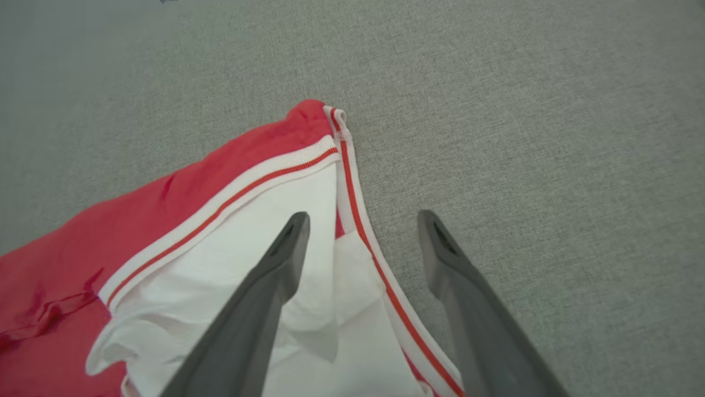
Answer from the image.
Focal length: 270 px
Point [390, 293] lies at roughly 5.5 in from the camera.
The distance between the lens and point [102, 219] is 6.5 in.
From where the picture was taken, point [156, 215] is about 6.3 in away.
